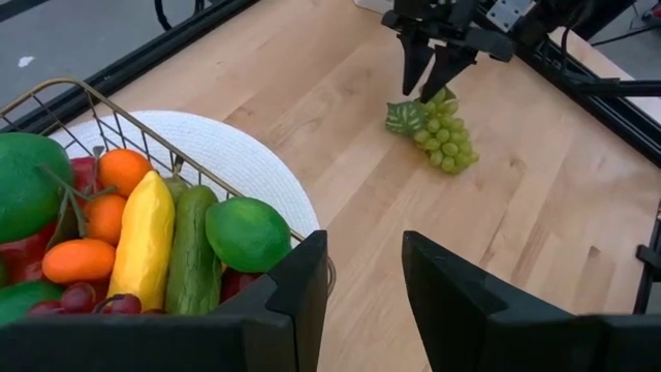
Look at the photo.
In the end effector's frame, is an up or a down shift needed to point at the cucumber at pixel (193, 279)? Down
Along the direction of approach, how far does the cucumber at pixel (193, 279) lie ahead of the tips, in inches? 4.2 in
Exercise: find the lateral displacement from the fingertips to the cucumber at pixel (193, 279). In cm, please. Left: 11.1 cm
